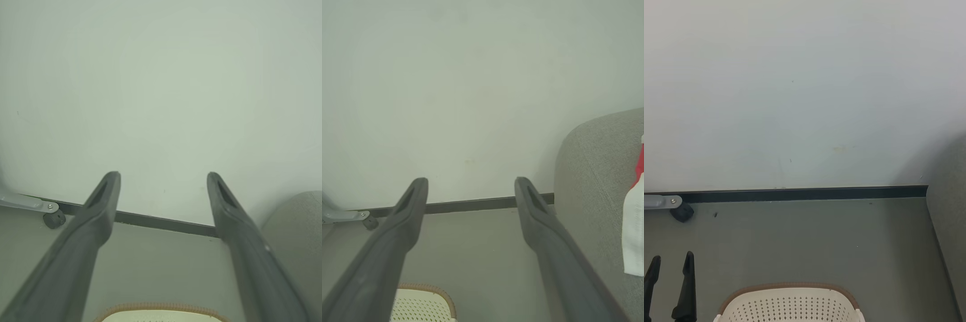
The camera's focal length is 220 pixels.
(1) please estimate depth for the point at [440, 21]
Report lengths in metres. Round it. Number only.
Solution: 0.45
(2) Please report the distance between the lens and the seat at [595, 179]. Report lengths in metres. Round it. Number only.
Solution: 0.33
(3) distance camera the point at [557, 76]
Report lengths in metres. Round it. Number only.
Solution: 0.49
(4) The point at [415, 152] from the seat at [595, 179], distance (metres)? Round it. Number only.
Solution: 0.50
(5) Determine whether the point at [415, 152] is positioned at a distance of less than 1 m from the camera.
Solution: yes
(6) What's the camera's distance to the point at [444, 76] (metres)? Round it. Number only.
Solution: 0.51
